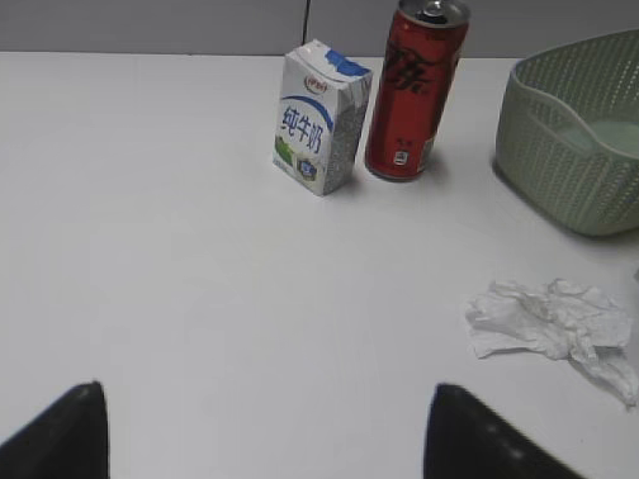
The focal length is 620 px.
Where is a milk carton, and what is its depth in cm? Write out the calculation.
Pixel: (323, 88)
Endpoints: (311, 191), (331, 50)
Apparent size = √((331 - 311)² + (191 - 50)²) = 142 px
Physical size ≈ 11.0 cm
Depth = focal length × physical size / apparent size = 620 × 11.0 / 142 = 48.0 cm
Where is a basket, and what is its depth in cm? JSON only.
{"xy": [577, 131], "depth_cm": 44.5}
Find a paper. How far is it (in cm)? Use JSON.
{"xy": [563, 321], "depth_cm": 42.1}
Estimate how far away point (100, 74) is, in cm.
63.9
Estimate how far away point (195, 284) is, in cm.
44.2
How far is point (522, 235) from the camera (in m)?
0.495
